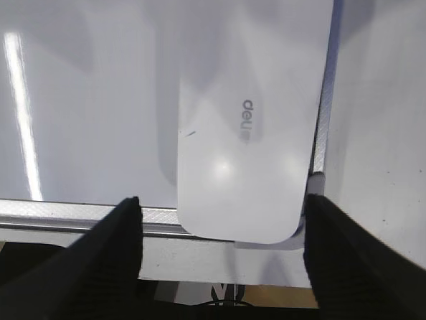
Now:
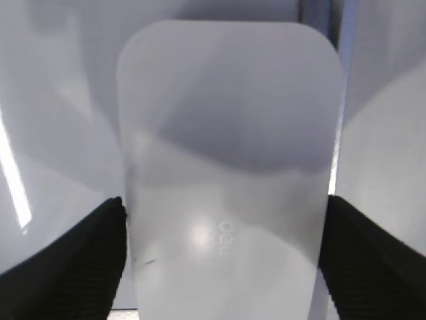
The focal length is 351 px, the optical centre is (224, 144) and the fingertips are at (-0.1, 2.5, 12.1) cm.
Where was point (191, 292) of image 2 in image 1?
[220, 154]
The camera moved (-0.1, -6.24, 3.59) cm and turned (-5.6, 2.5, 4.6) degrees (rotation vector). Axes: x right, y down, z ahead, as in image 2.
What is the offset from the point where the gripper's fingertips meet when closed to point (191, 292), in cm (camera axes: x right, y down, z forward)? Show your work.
Same point in image 1: (220, 154)
Lens distortion: small
With the camera's turn undone = (220, 154) rotated by (5.6, -2.5, -4.6) degrees = (204, 121)
Parallax in y = 121 - 292 = -171 px
Pixels from centre = 121 - 144 = -23 px
Depth = (focal length * move down - pixels from centre * move ahead) / parallax = (351 * (-6.24) - (-23) * 3.59) / (-171) = (-2190.24 - (-82.57)) / (-171) = -2107.67 / (-171) = 12.3 cm
Right of the camera = (x - centre x) * depth / focal length = (191 - 224) * 12.3 / 351 = -1.2 cm
Down from the camera = (y - centre y) * depth / focal length = (292 - 144) * 12.3 / 351 = 5.2 cm
From the fingertips = (right, down, depth) - fingertips = (-1.2, 5.2, 12.3) - (-0.1, 2.5, 12.1) = (-1.1, 2.7, 0.2) cm
If I closed now, would that point be between the fingertips? no
